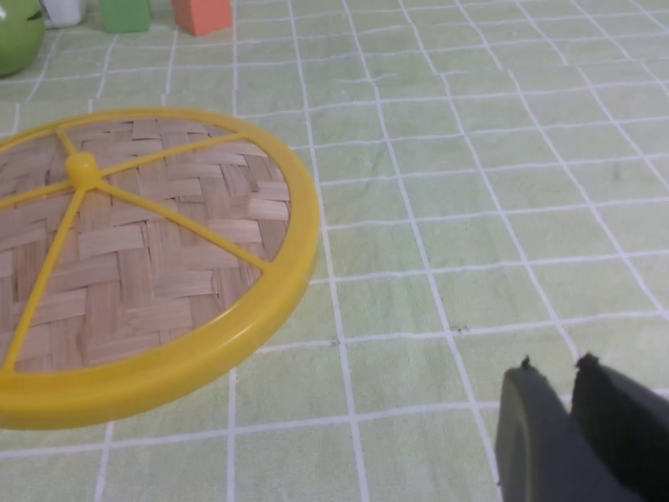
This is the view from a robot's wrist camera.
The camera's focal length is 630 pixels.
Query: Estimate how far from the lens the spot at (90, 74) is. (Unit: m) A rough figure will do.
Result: 0.46
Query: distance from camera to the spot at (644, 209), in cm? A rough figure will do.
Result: 35
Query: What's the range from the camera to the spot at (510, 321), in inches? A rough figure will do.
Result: 11
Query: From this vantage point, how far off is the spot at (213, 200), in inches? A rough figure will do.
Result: 12
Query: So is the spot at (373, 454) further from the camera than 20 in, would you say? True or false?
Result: False
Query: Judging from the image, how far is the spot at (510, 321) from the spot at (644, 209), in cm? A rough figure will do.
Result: 11
